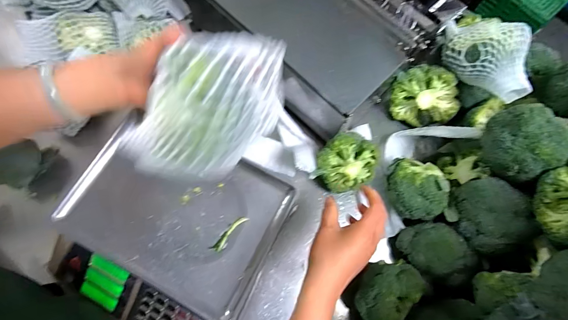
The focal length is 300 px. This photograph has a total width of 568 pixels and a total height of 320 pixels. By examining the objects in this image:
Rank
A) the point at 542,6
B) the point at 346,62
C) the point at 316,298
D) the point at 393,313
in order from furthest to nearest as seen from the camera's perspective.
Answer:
1. the point at 542,6
2. the point at 346,62
3. the point at 393,313
4. the point at 316,298

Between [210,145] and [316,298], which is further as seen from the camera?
[316,298]

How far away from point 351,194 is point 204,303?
0.342m

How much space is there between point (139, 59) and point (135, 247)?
0.304 meters

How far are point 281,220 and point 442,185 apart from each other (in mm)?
277

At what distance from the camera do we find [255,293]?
0.554m

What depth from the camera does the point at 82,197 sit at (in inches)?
18.86

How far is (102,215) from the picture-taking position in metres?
0.481

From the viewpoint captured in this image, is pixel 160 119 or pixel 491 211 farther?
pixel 491 211

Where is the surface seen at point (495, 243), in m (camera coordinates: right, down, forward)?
(0.336, 0.133, 0.474)

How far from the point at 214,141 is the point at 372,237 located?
8.52 inches

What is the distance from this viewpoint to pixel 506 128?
0.459 m

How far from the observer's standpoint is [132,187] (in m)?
0.490

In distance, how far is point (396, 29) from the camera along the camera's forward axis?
541 mm

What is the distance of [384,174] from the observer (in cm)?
61.4

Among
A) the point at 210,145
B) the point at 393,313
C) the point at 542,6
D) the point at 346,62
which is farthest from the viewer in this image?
the point at 542,6

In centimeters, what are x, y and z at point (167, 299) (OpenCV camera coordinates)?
(-18.7, 22.3, 47.6)

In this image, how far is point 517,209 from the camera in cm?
46.1

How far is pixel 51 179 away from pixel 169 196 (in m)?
0.318

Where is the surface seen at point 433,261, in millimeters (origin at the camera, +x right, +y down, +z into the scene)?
(256, 174, 509)

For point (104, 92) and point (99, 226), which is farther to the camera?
point (99, 226)

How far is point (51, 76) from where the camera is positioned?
1.072 feet

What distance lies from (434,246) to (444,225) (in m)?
0.042
